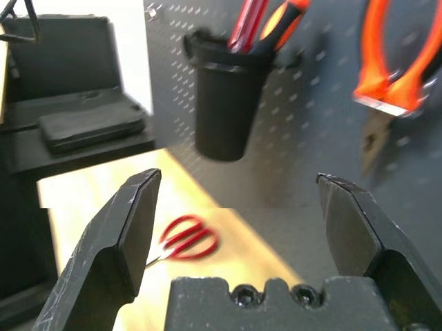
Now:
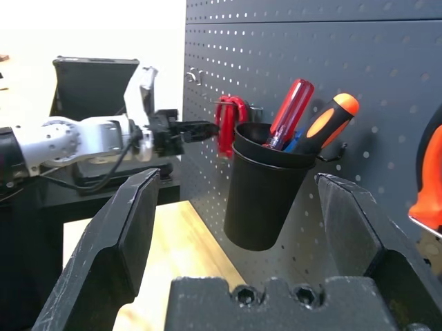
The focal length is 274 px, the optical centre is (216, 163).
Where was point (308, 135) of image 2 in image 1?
[262, 36]
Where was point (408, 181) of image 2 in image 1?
[357, 72]
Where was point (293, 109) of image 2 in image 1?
[250, 18]
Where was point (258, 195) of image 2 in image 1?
[221, 103]
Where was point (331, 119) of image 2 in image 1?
[285, 14]
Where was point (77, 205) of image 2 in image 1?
[51, 168]
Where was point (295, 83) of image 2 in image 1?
out of view
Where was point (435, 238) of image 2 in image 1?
[377, 112]
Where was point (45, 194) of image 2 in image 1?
[15, 159]
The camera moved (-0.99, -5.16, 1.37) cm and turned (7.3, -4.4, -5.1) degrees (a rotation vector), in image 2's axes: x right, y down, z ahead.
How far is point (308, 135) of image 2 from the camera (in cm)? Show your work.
In image 1: (262, 36)
Lens distortion: small
Without the rotation = (262, 36) rotated by (-7.3, 4.4, 5.1) degrees = (291, 80)
Disparity in y = 80 - 135 = -55 px
Pixels from centre = 80 - 163 = -83 px
Depth = (focal length × move down - pixels from centre × move ahead) / disparity = (274 × (-5.16) - (-83) × 1.37) / (-55) = (-1413.84 - (-113.71)) / (-55) = -1300.13 / (-55) = 23.6 cm
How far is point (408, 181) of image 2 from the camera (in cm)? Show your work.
In image 1: (357, 72)
Lens distortion: small
Without the rotation = (357, 72) rotated by (-7.3, 4.4, 5.1) degrees = (386, 120)
Disparity in y = 120 - 181 = -61 px
Pixels from centre = 120 - 163 = -43 px
Depth = (focal length × move down - pixels from centre × move ahead) / disparity = (274 × (-5.16) - (-43) × 1.37) / (-61) = (-1413.84 - (-58.91)) / (-61) = -1354.93 / (-61) = 22.2 cm
